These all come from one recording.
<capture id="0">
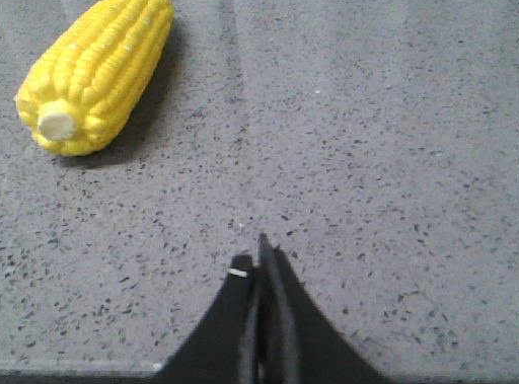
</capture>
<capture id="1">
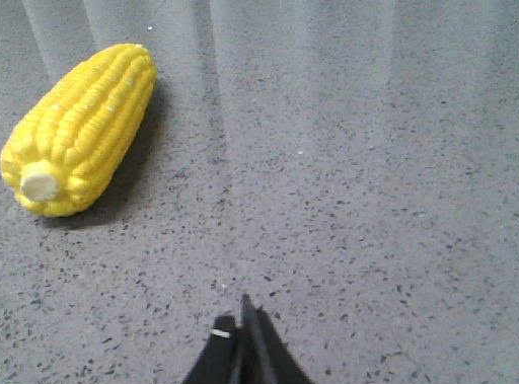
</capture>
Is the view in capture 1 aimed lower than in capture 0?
No.
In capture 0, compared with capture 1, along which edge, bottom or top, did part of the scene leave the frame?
Top.
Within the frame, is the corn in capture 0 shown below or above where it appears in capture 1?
Above.
